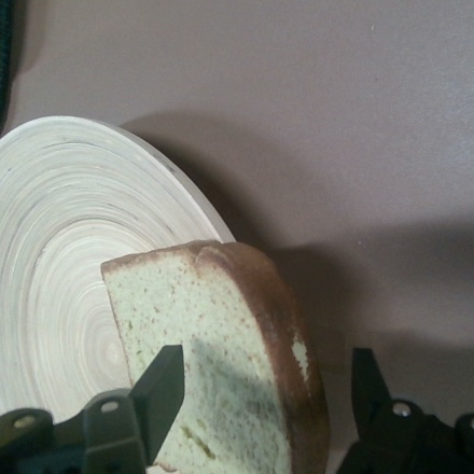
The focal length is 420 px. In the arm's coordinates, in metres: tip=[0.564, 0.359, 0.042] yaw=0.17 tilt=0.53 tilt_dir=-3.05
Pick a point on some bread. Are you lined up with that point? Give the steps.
Bread: at (220, 344)
Going straight down, the gripper lands at: (270, 368)
Offset right in the picture ≈ -0.012 m
Offset up in the picture ≈ 0.013 m
Picture right, in the arm's axes = (cos(yaw), sin(yaw)) = (cos(0.17), sin(0.17)) = (0.986, 0.169)
Picture up, in the arm's axes = (-sin(yaw), cos(yaw)) = (-0.169, 0.986)
Move = offset right × picture right + offset up × picture up = -0.012 × (0.986, 0.169) + 0.013 × (-0.169, 0.986) = (-0.014, 0.011) m
New position = tip + move = (0.564, 0.359) + (-0.014, 0.011) = (0.550, 0.370) m
Length of the move = √((-0.014)² + 0.011²) = 0.018 m
Lined up (within 0.02 m)? 0.018 < 0.02, so yes
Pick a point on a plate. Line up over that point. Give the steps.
Plate: at (38, 237)
Going straight down, the gripper lands at: (270, 368)
Offset right in the picture ≈ -0.202 m
Offset up in the picture ≈ 0.040 m
Picture right, in the arm's axes = (cos(yaw), sin(yaw)) = (cos(0.17), sin(0.17)) = (0.986, 0.169)
Picture up, in the arm's axes = (-sin(yaw), cos(yaw)) = (-0.169, 0.986)
Move = offset right × picture right + offset up × picture up = -0.202 × (0.986, 0.169) + 0.040 × (-0.169, 0.986) = (-0.206, 0.005) m
New position = tip + move = (0.564, 0.359) + (-0.206, 0.005) = (0.358, 0.364) m
Length of the move = √((-0.206)² + 0.005²) = 0.206 m
Lined up before moving (within 0.02 m)? 0.206 ≥ 0.02, so no
